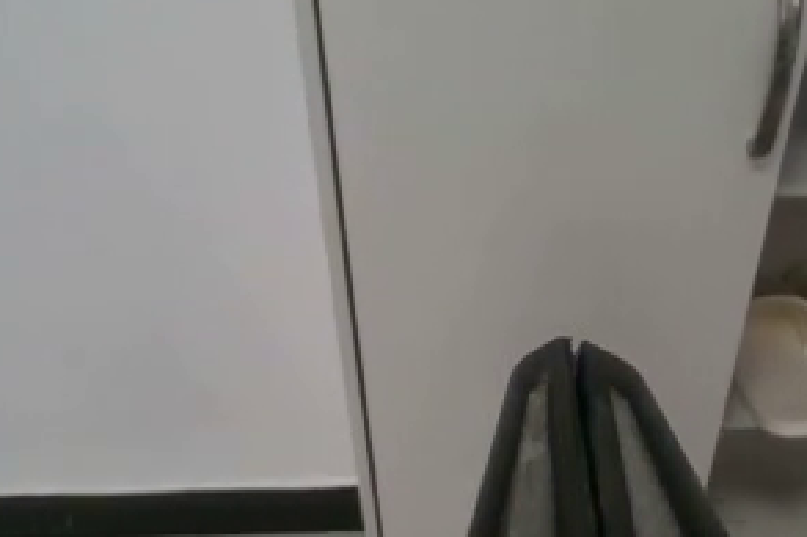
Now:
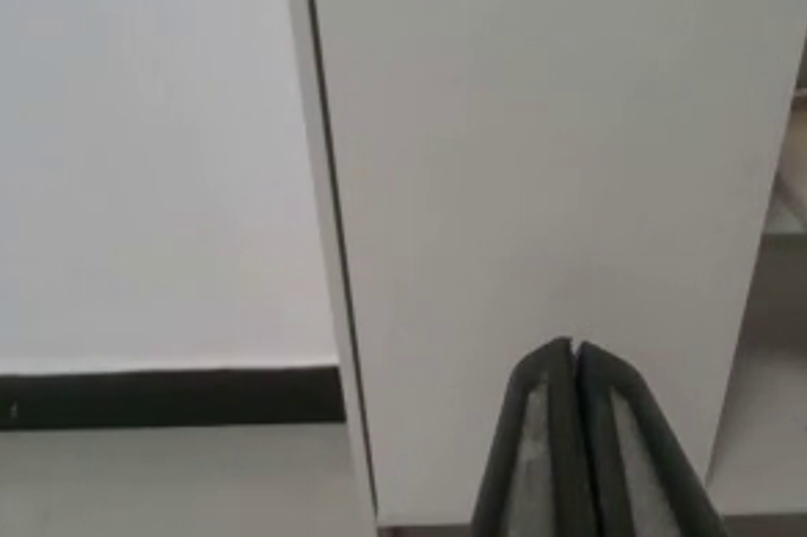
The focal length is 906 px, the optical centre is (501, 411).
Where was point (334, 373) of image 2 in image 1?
[352, 485]
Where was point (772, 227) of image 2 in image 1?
[731, 421]
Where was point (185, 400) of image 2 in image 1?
[221, 515]
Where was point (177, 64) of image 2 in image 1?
[225, 257]
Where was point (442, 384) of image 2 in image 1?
out of view
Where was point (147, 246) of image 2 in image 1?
[192, 393]
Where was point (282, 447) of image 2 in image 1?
out of view
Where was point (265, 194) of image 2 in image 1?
[297, 353]
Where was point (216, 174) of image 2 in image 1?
[254, 339]
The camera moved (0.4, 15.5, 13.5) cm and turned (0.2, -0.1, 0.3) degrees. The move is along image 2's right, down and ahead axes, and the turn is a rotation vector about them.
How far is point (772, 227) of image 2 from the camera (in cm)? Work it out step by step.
In image 1: (731, 421)
Lens distortion: small
Without the rotation = (731, 421) rotated by (-0.2, 0.1, -0.3) degrees = (733, 423)
Parallax in y = 423 - 227 = 196 px
Pixels from centre = 423 - 411 = 12 px
Depth = (focal length * move down - pixels from centre * move ahead) / parallax = (906 * 15.5 - 12 * 13.5) / 196 = (14043 - 162) / 196 = 13881 / 196 = 70.8 cm
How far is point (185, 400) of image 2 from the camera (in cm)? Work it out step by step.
In image 1: (221, 515)
Lens distortion: small
Without the rotation = (221, 515) rotated by (-0.2, 0.1, -0.3) degrees = (223, 520)
Parallax in y = 520 - 400 = 120 px
Pixels from centre = 520 - 411 = 109 px
Depth = (focal length * move down - pixels from centre * move ahead) / parallax = (906 * 15.5 - 109 * 13.5) / 120 = (14043 - 1471.5) / 120 = 12571.5 / 120 = 104.8 cm
